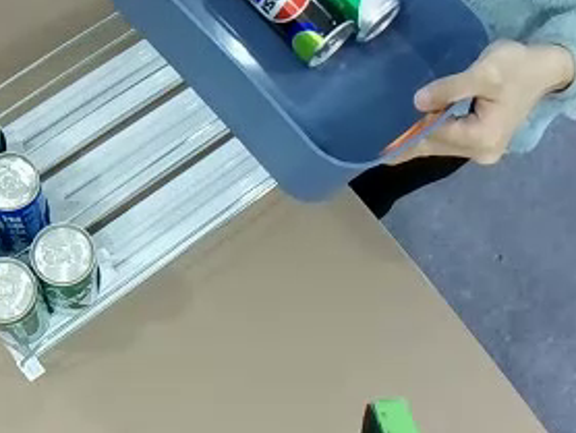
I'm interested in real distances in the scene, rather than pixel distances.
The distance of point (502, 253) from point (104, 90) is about 53.2 in.
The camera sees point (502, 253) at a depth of 73.5 in.
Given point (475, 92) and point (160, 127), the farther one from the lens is point (160, 127).
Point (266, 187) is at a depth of 30.1 in.
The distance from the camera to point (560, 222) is 76.3 in.
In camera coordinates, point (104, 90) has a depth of 29.9 in.
